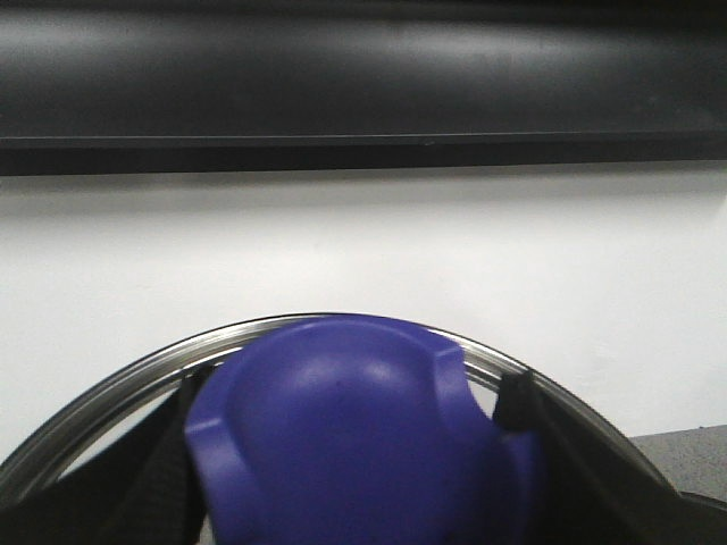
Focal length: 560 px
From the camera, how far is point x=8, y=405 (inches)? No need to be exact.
~17 inches

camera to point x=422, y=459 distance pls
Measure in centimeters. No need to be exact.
~10 centimeters

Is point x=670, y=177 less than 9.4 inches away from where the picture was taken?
no

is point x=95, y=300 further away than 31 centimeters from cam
yes

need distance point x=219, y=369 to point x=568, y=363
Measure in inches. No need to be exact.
~19 inches

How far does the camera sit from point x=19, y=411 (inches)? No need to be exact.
~17 inches

